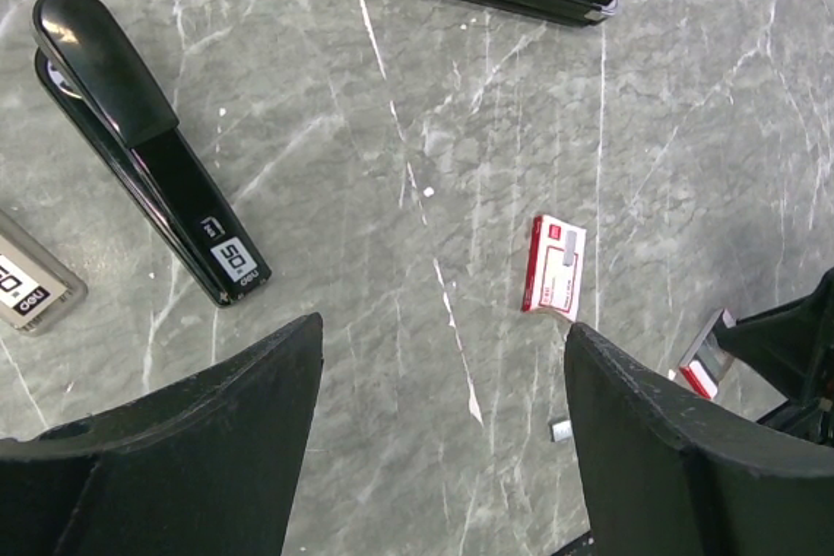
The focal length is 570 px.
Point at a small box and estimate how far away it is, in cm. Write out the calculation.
Pixel: (557, 254)
Endpoints: (549, 310), (561, 221)
Apparent span = sqrt((561 - 549)^2 + (310 - 221)^2) = 90 px
Actual span: about 6.2 cm
Distance = focal length * actual span / apparent span = 570 * 6.2 / 90 = 39.3 cm
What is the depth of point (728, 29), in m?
0.533
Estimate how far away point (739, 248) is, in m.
0.506
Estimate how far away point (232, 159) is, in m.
0.311
